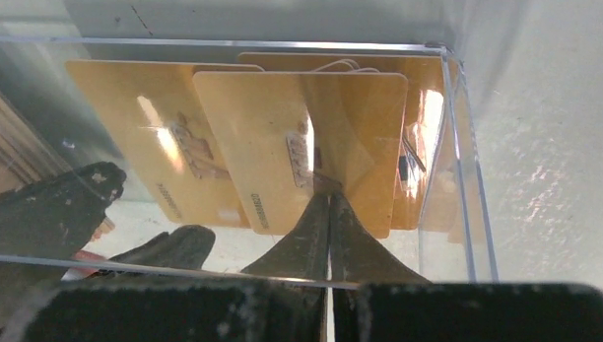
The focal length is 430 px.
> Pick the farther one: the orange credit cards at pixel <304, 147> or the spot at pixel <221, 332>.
The orange credit cards at pixel <304, 147>.
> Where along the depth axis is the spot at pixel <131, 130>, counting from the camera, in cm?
Approx. 13.5 centimeters.
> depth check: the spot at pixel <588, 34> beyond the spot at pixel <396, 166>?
No.
